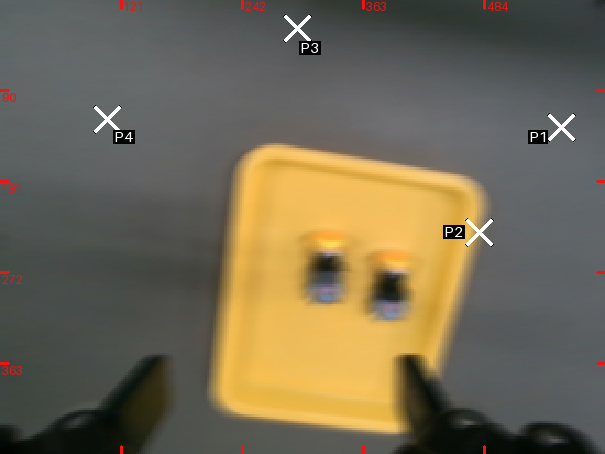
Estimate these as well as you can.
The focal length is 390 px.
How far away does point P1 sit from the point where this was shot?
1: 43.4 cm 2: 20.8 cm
1

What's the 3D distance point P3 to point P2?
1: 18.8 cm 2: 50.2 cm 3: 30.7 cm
3

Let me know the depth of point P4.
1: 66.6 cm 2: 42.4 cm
2

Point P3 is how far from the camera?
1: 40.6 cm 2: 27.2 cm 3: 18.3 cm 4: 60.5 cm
1

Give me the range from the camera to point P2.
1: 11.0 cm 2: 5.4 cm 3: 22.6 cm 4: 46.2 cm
4

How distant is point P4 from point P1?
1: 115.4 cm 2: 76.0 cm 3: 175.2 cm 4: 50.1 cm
4

